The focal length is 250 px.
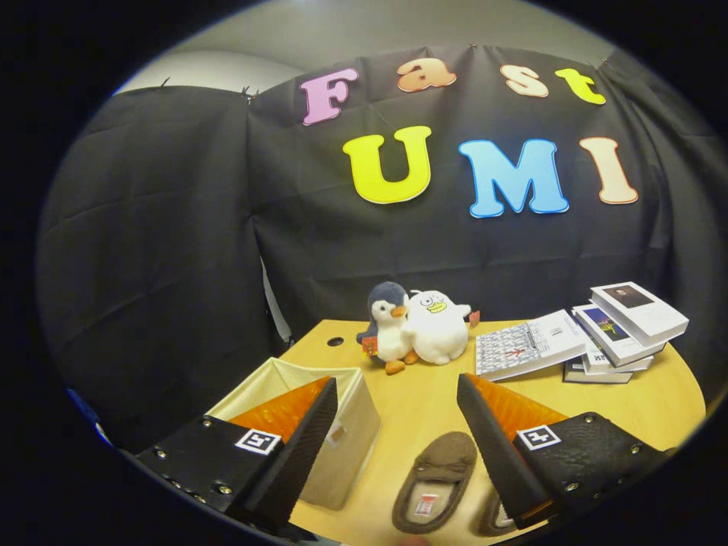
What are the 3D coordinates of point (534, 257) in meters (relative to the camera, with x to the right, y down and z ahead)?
(0.571, -0.067, 0.700)

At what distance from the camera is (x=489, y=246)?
0.757m

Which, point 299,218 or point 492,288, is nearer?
point 492,288

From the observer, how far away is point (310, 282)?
1070 millimetres

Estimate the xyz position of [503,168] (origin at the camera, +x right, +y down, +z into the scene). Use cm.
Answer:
(44.5, -40.7, 66.4)

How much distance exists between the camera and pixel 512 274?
747 millimetres

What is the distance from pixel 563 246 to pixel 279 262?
115.4 cm

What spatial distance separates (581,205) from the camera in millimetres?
576

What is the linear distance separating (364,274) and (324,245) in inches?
8.38

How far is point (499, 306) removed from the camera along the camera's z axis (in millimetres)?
792

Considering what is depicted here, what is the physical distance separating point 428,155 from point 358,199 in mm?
315

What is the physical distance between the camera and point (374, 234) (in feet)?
2.973

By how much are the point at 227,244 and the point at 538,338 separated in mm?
1143

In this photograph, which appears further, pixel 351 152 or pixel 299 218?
pixel 299 218

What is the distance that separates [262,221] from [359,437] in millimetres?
1067

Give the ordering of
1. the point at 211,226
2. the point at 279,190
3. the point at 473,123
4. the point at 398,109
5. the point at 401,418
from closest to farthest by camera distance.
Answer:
1. the point at 401,418
2. the point at 473,123
3. the point at 398,109
4. the point at 211,226
5. the point at 279,190

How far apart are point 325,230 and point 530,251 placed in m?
0.767

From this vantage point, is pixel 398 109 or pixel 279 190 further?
pixel 279 190

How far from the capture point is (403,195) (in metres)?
0.825

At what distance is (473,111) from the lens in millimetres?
636

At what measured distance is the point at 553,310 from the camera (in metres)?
0.710

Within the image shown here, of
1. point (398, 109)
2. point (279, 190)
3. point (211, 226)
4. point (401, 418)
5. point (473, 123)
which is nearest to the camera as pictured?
point (401, 418)

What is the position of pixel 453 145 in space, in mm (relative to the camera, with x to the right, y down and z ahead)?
(289, -508, 707)
